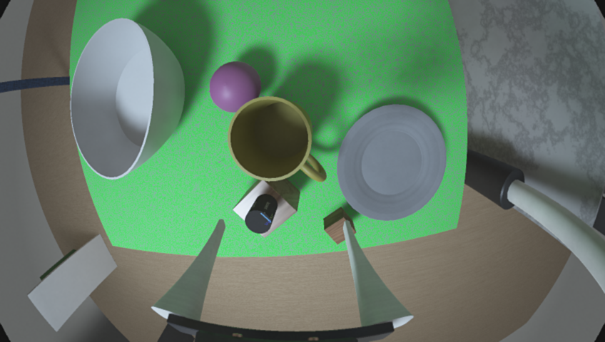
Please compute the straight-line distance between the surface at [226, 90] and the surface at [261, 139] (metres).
approximately 0.09 meters
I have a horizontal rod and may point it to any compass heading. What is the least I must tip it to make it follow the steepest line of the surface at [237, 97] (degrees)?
approximately 37 deg
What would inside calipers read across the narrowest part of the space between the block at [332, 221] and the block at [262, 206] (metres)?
approximately 0.06 meters
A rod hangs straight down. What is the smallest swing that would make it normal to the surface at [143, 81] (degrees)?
approximately 0 deg
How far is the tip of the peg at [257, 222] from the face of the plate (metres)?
approximately 0.04 meters
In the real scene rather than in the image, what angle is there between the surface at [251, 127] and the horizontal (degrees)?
approximately 89 deg
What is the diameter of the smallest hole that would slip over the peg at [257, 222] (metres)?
approximately 0.03 meters
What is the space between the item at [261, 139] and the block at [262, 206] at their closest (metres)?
approximately 0.01 meters
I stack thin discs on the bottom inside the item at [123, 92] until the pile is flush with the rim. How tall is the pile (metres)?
approximately 0.10 meters
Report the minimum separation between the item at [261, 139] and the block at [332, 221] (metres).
approximately 0.07 meters
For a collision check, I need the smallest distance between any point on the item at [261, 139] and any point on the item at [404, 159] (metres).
approximately 0.02 meters
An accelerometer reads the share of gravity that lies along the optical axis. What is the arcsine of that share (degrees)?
approximately 73 deg
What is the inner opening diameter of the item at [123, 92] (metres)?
approximately 0.23 meters
